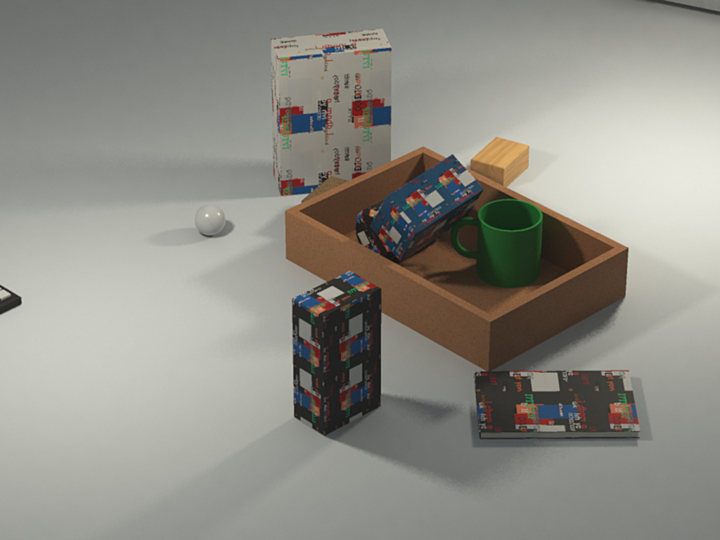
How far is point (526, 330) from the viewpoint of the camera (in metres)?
3.18

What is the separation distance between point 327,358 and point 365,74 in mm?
610

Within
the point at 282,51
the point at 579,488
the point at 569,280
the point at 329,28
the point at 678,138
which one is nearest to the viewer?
the point at 579,488

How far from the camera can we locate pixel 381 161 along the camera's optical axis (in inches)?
139.40

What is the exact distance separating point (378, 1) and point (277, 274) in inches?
33.75

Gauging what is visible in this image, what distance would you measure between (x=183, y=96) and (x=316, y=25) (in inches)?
12.36

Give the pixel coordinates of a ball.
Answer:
(209, 219)

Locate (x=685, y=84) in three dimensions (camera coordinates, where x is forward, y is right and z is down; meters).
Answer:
(3.832, 0.497, -0.284)

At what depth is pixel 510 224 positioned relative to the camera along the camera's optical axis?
3368 millimetres

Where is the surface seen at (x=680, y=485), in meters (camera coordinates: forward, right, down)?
(2.955, 0.377, 0.254)

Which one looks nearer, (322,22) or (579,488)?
(579,488)

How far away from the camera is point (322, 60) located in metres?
3.44

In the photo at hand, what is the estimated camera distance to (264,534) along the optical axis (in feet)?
9.44

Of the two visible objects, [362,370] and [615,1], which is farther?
[615,1]

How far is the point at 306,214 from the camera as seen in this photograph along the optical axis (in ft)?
11.05

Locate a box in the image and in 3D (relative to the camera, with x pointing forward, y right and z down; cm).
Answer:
(337,352), at (299.4, -2.7, 9.8)

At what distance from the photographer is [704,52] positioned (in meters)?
3.92

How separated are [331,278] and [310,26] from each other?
0.78m

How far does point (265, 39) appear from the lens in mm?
3964
